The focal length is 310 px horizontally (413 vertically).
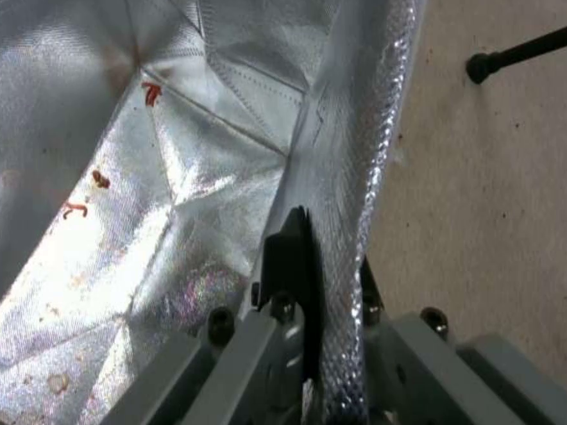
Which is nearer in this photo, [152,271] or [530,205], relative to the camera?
[152,271]

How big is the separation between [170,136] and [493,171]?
36.1 cm

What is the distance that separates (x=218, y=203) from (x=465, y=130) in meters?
0.293

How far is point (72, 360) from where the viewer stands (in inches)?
10.08

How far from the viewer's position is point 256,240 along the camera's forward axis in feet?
0.995

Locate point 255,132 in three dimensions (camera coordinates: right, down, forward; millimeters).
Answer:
(-29, -62, 323)

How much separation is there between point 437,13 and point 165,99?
351 millimetres

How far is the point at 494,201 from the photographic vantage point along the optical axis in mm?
349

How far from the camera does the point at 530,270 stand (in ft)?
1.101

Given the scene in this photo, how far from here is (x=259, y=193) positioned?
0.315 metres

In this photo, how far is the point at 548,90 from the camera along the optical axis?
0.405 metres

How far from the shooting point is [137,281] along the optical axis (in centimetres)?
28.1

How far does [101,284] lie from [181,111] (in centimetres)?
14.8

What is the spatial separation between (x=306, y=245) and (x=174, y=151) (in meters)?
0.234

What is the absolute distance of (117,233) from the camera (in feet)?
0.951

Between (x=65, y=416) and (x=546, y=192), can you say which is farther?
(x=546, y=192)

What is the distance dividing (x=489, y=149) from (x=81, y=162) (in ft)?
1.446

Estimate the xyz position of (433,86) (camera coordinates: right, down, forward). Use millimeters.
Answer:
(181, -114, 378)

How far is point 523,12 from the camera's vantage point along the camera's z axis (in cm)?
43.1

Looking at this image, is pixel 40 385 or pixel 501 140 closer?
pixel 40 385

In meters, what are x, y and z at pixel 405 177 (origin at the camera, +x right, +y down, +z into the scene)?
(0.132, -0.029, 0.341)
